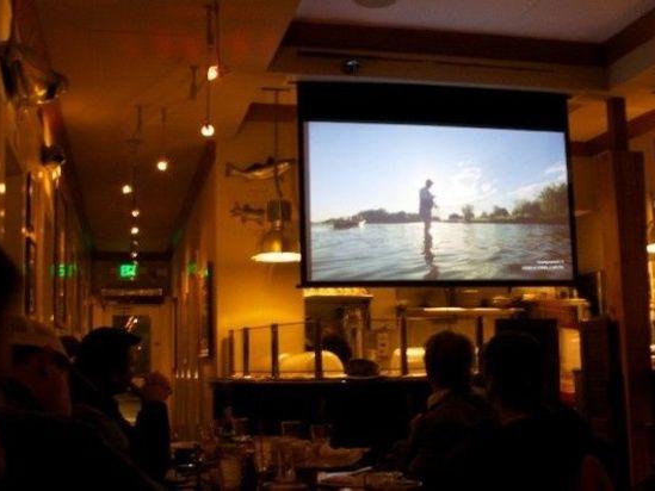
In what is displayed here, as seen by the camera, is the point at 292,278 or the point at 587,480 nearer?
the point at 587,480

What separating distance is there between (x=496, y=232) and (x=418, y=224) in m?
0.61

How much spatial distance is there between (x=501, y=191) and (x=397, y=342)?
1.89 m

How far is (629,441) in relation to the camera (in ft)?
20.5

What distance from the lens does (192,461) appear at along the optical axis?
155 inches

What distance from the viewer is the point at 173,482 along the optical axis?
3344 millimetres

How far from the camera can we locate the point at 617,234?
6380mm

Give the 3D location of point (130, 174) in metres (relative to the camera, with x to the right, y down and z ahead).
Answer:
(-2.02, -0.73, 9.31)

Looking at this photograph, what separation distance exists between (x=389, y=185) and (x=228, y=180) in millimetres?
1429

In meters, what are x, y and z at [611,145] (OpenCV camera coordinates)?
(2.06, -0.72, 6.59)

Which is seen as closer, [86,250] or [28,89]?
[28,89]

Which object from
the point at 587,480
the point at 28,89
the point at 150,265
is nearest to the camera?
the point at 587,480

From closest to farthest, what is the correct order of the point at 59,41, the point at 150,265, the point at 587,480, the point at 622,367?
the point at 587,480
the point at 59,41
the point at 622,367
the point at 150,265

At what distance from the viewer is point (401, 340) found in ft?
19.6

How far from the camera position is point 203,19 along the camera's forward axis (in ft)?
16.2

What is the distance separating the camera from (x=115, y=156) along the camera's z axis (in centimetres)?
836

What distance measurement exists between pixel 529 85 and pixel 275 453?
423 centimetres

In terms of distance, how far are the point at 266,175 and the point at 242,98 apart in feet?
2.97

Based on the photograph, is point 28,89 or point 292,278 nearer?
point 28,89

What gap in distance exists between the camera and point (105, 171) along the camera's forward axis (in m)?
9.08

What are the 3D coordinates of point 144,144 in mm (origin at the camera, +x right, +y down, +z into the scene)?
(-1566, -865, 7766)

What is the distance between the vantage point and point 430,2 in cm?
573

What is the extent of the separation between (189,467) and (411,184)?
344 centimetres
